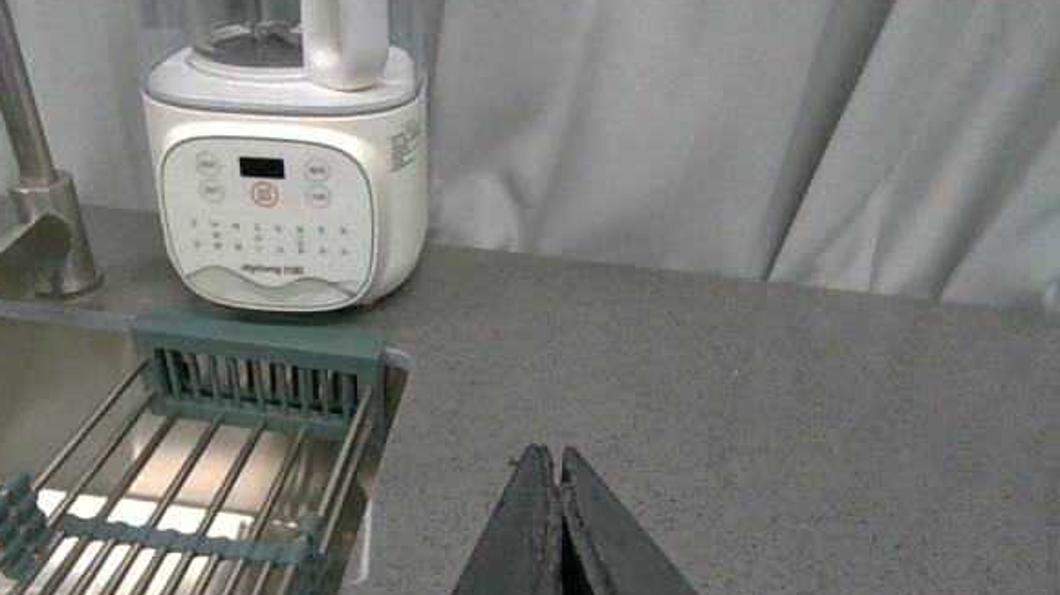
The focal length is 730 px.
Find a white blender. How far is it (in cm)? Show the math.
Position in the image: (284, 119)
Endpoints: (143, 98), (423, 98)
Size in pixels = 423 - 143 = 280 px
True size ≈ 18.7 cm
Depth = focal length × true size / size in pixels = 730 × 18.7 / 280 = 48.8 cm
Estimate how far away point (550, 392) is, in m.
0.512
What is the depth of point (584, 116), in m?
0.626
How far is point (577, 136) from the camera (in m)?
0.636
